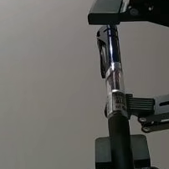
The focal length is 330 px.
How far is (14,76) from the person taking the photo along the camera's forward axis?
465 mm

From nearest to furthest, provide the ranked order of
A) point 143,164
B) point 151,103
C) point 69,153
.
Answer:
point 143,164 < point 151,103 < point 69,153

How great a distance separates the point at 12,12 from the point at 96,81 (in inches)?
6.40

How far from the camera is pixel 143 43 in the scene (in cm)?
56.1

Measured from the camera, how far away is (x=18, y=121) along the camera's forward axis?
45.6cm

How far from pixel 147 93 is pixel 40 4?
0.735 feet

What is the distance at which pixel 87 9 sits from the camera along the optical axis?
0.528m

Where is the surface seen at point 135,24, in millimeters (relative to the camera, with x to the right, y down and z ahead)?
(88, -104, 561)

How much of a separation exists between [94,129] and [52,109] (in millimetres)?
71

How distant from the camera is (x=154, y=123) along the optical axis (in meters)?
0.238

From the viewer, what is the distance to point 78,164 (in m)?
0.478

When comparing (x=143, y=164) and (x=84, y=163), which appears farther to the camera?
(x=84, y=163)

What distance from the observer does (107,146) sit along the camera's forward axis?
16.3 centimetres

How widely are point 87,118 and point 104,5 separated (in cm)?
32.6

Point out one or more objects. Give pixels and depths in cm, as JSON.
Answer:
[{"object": "pen", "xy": [113, 78], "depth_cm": 17.6}]

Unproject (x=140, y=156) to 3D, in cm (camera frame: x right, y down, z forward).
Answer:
(2.6, 3.3, 15.9)

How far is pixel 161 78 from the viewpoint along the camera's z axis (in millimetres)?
563

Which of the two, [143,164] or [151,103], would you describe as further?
[151,103]
